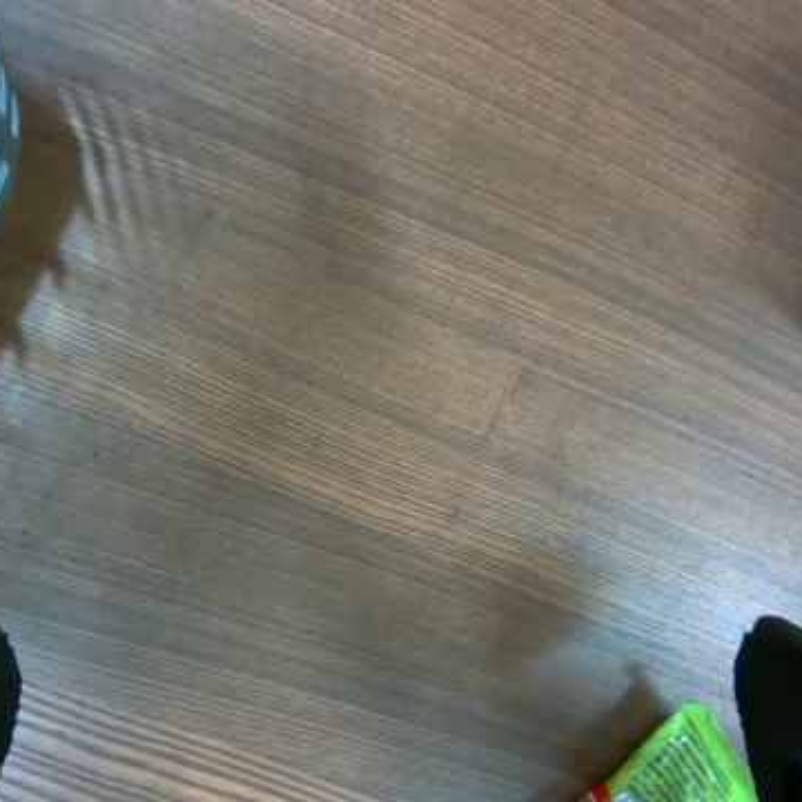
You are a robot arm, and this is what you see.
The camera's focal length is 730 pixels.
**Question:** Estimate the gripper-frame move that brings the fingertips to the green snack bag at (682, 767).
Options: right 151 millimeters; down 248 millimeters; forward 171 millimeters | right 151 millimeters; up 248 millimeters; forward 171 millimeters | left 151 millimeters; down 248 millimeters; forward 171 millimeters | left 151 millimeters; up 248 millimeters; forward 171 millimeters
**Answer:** right 151 millimeters; down 248 millimeters; forward 171 millimeters

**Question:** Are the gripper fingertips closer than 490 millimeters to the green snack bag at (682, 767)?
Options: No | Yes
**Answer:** Yes

